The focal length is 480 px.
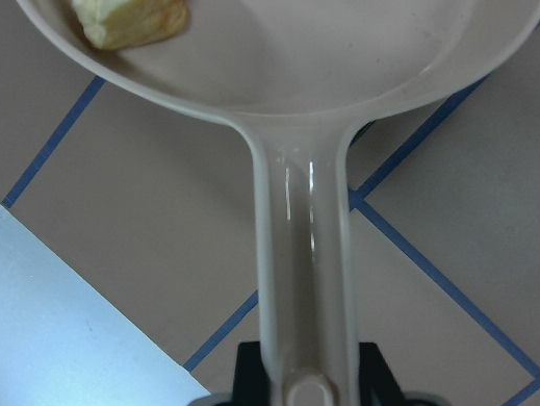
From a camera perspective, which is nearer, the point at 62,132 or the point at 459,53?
the point at 459,53

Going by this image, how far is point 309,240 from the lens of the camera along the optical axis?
0.488 feet

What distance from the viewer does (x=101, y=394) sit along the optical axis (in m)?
1.364

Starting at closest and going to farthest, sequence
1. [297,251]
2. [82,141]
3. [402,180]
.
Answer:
1. [297,251]
2. [402,180]
3. [82,141]

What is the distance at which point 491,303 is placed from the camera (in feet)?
1.387

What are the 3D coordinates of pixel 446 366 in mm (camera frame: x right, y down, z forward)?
(161, 149, 440)

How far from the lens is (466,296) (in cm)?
42.4

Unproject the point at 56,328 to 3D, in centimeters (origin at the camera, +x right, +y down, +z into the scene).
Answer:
(-59.1, 34.7, 133.7)

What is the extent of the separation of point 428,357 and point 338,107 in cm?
30.6

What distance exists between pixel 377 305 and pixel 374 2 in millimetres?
283

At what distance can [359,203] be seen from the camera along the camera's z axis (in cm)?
41.9

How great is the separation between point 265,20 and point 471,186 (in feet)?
0.832

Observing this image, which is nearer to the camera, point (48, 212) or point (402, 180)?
point (402, 180)

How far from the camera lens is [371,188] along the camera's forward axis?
0.416 m

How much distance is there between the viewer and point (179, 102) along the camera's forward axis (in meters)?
0.177

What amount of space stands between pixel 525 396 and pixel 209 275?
0.307 m

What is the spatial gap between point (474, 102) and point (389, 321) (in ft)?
0.666

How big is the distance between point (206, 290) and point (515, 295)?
0.902 feet

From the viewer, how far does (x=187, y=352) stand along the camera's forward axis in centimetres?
47.0

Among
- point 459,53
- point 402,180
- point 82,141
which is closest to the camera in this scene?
point 459,53

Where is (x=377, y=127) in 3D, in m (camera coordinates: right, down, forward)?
(0.090, -0.063, 0.405)

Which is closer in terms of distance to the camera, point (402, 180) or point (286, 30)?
point (286, 30)

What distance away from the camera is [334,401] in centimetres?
13.5
